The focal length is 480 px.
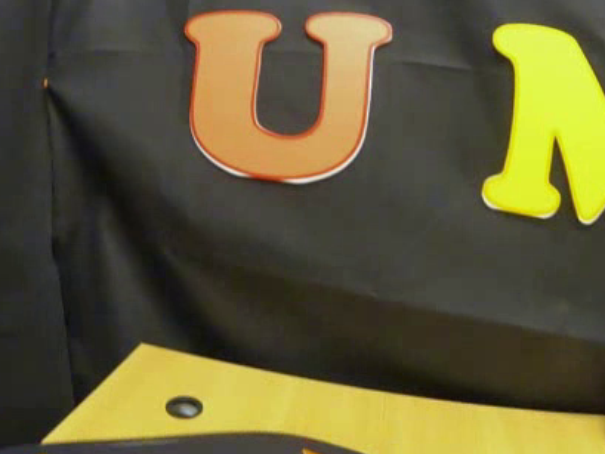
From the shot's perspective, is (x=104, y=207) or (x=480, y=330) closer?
(x=480, y=330)

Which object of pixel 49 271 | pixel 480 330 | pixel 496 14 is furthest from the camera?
pixel 49 271

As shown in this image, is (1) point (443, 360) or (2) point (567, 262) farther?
(1) point (443, 360)

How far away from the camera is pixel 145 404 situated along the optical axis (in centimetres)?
58.5

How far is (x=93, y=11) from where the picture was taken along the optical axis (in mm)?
686

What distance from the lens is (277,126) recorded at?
2.200 feet

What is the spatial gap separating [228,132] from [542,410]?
70.7 centimetres

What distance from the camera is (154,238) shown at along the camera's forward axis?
0.74 metres

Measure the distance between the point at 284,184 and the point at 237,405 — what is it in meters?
0.37

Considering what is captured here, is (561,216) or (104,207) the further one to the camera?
(104,207)

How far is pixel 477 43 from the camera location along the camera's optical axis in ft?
1.82

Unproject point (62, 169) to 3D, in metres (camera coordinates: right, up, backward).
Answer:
(-0.424, 0.127, -0.764)

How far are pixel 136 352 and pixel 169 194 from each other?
0.31 meters

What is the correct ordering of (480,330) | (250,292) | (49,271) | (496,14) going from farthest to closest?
(49,271), (250,292), (480,330), (496,14)

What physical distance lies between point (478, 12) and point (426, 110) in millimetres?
176

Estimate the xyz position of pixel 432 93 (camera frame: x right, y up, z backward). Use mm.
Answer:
(182, 202, -599)

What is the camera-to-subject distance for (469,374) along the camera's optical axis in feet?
2.19

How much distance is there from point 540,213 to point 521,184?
0.166 ft

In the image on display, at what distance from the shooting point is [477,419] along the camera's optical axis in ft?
2.05

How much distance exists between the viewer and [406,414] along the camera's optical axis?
63.1 centimetres

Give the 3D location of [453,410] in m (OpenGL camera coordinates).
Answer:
(0.246, -0.303, -0.648)

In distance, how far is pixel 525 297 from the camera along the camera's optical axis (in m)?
0.60

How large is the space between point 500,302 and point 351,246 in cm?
23.3
